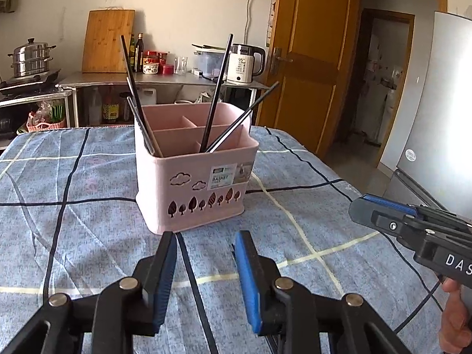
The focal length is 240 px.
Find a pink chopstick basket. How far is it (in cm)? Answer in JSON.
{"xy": [187, 188], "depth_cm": 28.2}
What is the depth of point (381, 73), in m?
2.745
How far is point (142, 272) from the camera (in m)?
0.087
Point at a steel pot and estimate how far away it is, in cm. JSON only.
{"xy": [30, 59], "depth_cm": 92.5}
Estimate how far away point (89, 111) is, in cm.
136.2
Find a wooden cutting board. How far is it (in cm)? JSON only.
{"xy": [105, 24], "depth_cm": 120.2}
